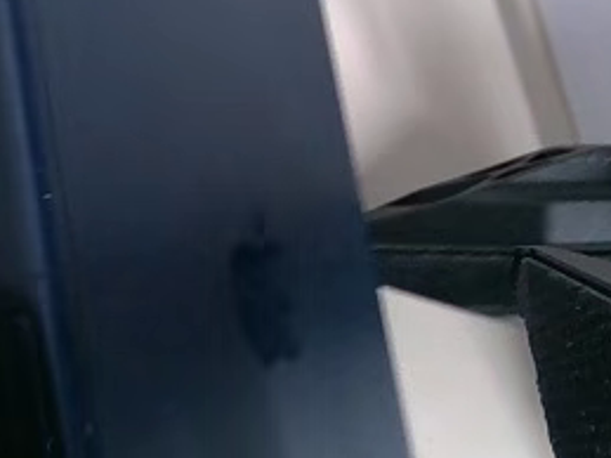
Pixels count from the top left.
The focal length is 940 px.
**So which is further, pixel column 362, row 437 or pixel column 220, row 310?**
Pixel column 362, row 437

**Is pixel column 17, row 263 or is pixel column 333, row 102 the farther one from the camera?**
Pixel column 333, row 102

**Pixel column 548, row 116 or pixel column 562, row 301: which one is nearer the camera?**
Pixel column 562, row 301

**Give me the range from the camera to pixel column 508, row 100. (Unit: inches)**
8.7 inches

**distance pixel column 562, row 301 and pixel column 508, row 100
(Unit: inches)**
5.2 inches

**Any idea how far pixel column 17, row 263 is from pixel column 220, row 310, in inches?**
1.2 inches

